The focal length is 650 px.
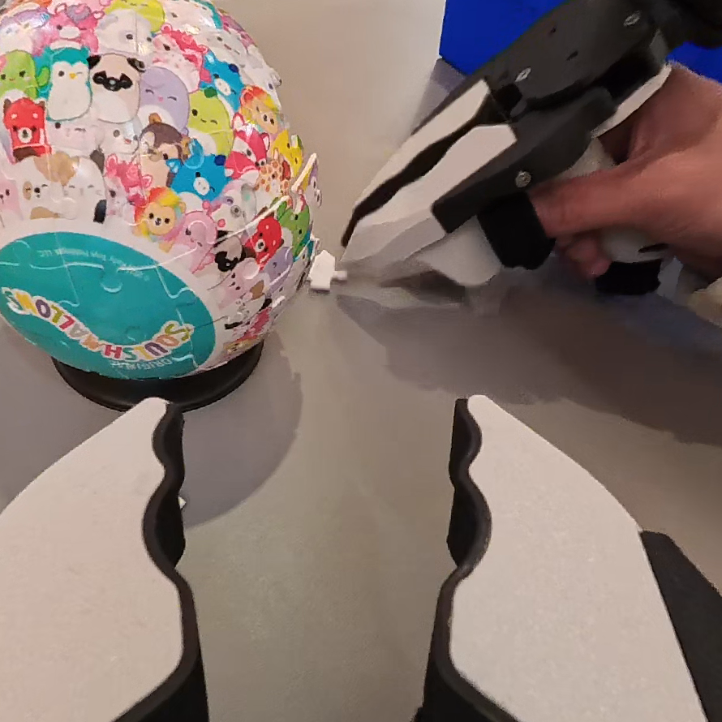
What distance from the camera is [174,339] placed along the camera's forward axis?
0.675 ft

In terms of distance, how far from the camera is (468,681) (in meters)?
0.07

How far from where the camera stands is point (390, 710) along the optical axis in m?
0.20

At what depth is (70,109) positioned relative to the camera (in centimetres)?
17.7

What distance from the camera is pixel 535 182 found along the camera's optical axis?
264 mm

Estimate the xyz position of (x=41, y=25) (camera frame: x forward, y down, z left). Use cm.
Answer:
(18.5, -8.7, 8.6)

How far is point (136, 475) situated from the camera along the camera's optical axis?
9.8 cm

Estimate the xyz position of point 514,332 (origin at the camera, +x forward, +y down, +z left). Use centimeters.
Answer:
(33.0, -1.0, -7.3)

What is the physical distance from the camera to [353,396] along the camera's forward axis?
28.4cm

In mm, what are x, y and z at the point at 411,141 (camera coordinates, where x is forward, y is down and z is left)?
(327, -98, -22)

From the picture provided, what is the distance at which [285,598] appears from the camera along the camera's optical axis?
0.22 m

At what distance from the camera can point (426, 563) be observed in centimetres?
23.5
